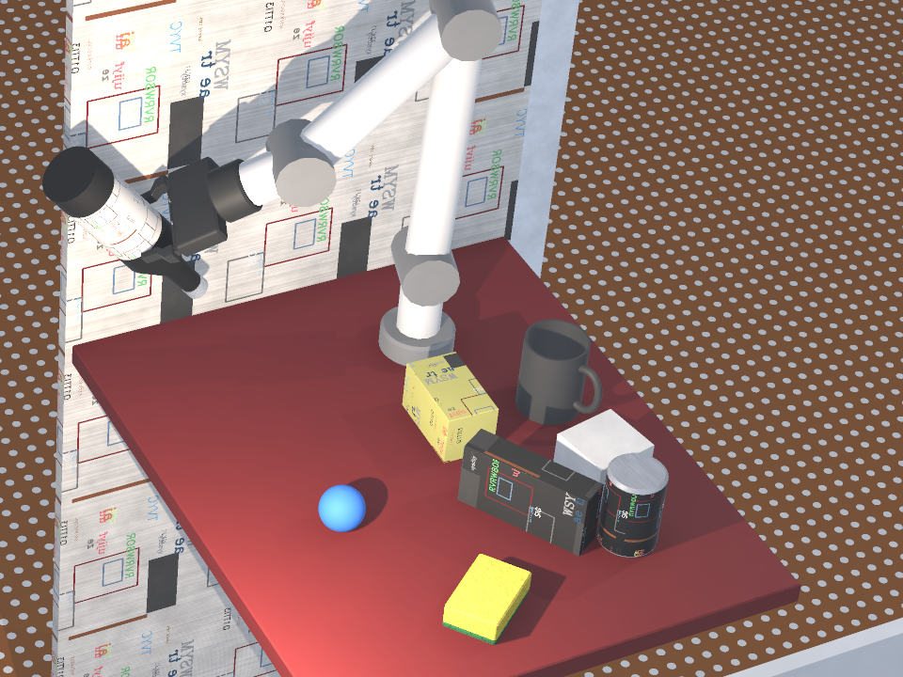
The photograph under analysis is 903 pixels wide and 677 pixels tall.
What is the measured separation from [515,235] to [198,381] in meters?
1.593

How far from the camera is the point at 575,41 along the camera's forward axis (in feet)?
20.696

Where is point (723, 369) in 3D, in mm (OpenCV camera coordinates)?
(470, 53, 5558)

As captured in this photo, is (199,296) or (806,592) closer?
(199,296)

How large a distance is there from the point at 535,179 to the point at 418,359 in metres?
1.451

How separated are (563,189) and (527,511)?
2.103 meters

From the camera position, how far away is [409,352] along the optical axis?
4.102 metres

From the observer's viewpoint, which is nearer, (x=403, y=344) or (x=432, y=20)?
(x=432, y=20)

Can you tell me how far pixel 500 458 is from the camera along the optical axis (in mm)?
3865

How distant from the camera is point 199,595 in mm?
4499

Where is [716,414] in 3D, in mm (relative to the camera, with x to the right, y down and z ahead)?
(449, 128, 5461)

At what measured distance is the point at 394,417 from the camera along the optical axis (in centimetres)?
404.1

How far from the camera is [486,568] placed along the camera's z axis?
3794 mm

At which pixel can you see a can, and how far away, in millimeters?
(632, 505), 3823 millimeters

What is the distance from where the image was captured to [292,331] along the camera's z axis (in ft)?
13.635

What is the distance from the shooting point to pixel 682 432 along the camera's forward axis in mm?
5414

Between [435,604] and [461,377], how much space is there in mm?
346

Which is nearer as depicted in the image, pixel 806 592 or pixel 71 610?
pixel 71 610

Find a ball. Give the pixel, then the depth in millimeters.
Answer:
[341, 508], 3830 millimeters
